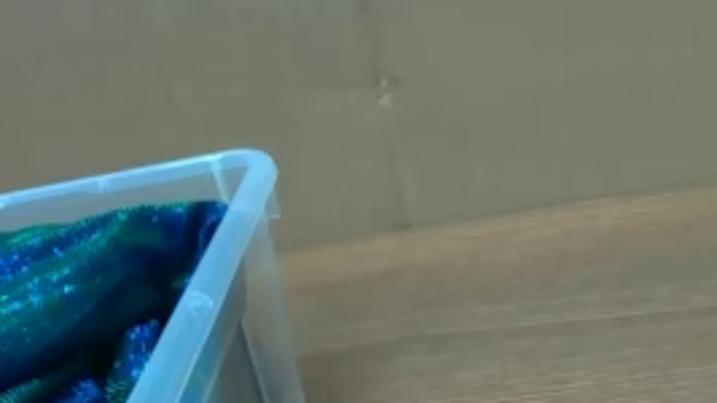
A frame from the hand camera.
**Range to the point at (530, 57)? [cm] A rough figure will do. Reply in plain English.**
60 centimetres, roughly.

**Distance, the point at (610, 210) to the point at (165, 14)? [cm] A rough figure will do. Reply in plain English.**
It's about 34 centimetres.

**Is the point at (89, 205) further back in the scene than the point at (76, 235)? (yes/no)**
yes

